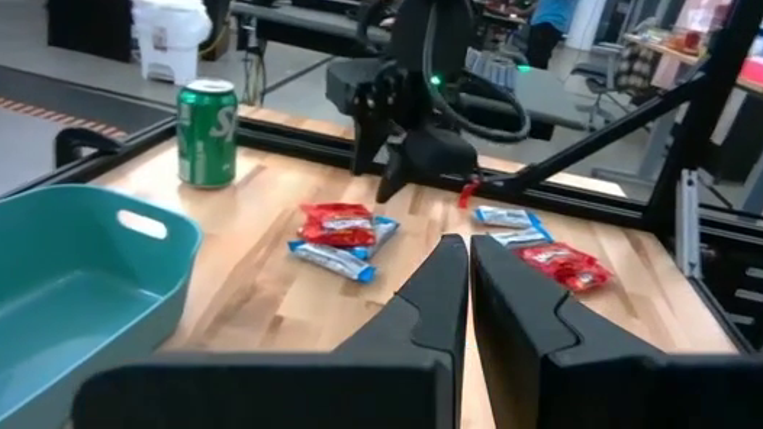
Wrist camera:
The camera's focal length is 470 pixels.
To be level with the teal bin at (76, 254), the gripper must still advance 238 mm.
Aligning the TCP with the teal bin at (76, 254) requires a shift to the left.
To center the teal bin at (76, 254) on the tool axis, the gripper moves 298 mm left and 138 mm down.
